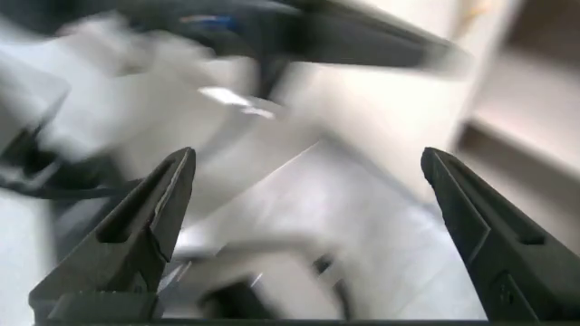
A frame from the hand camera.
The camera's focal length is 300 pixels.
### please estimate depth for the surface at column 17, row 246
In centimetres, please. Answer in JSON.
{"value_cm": 62.9}

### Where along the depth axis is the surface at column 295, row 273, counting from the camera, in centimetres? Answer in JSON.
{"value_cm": 64.4}

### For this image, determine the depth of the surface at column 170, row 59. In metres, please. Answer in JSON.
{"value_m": 0.608}

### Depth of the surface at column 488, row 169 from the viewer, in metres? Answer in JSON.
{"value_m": 0.519}

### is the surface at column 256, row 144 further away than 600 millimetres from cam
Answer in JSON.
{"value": true}

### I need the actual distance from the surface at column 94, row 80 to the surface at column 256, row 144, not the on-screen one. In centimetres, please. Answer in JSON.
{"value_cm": 44.9}

